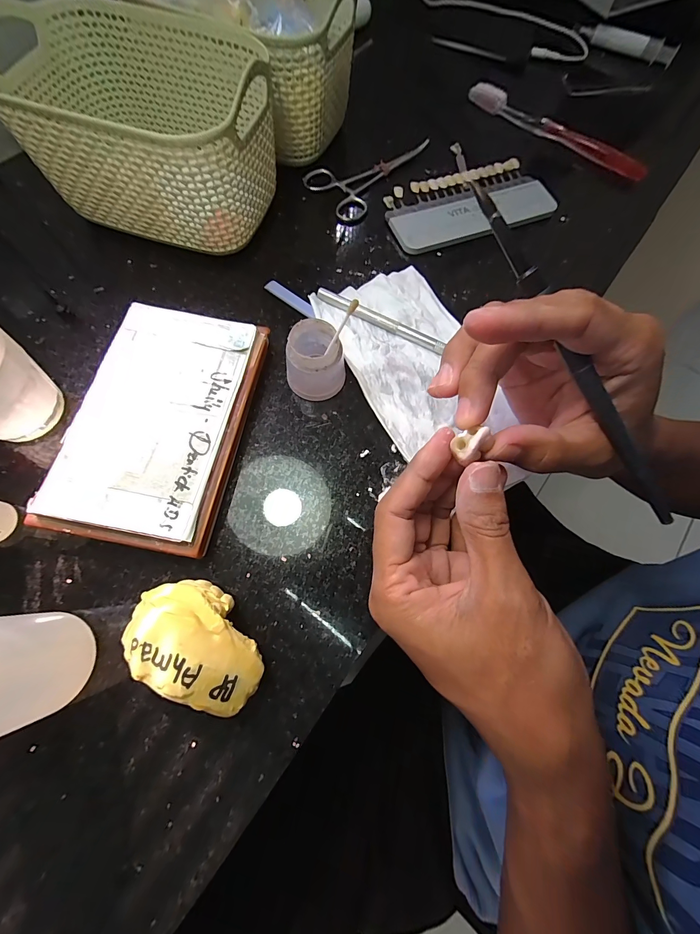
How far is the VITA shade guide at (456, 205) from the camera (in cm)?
29.8
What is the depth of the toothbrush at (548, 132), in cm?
33.6
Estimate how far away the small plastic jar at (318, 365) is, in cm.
22.4
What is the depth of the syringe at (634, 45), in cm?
43.3
